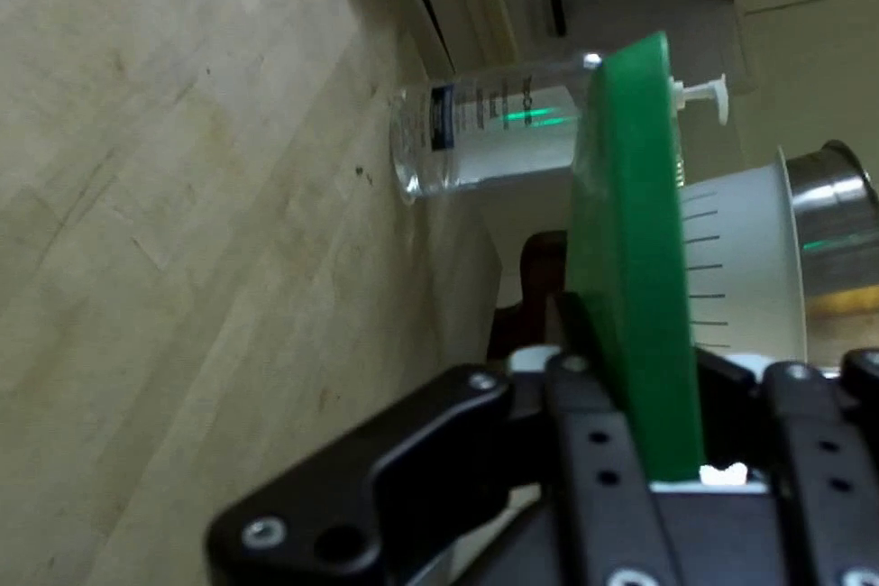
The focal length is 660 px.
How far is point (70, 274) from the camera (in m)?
0.261
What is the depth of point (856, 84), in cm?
93.4
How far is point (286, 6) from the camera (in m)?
0.422
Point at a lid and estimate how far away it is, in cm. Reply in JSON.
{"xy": [647, 208], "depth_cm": 11.3}
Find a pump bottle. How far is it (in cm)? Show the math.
Location: (494, 130)
Edges: (489, 69), (511, 179)
Apparent span = √((511 - 489)² + (179 - 69)²) = 112 px
Actual span ≈ 9.1 cm
Distance = focal length · actual span / apparent span = 660 · 9.1 / 112 = 53.6 cm
